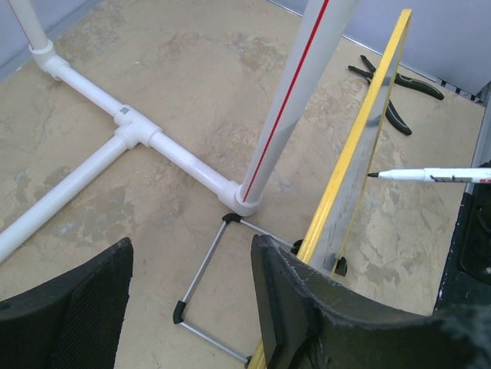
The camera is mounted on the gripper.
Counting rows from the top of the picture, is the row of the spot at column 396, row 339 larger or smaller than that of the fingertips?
larger
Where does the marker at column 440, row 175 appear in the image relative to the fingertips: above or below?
above
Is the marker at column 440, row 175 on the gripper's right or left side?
right
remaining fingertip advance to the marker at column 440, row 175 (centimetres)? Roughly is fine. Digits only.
7
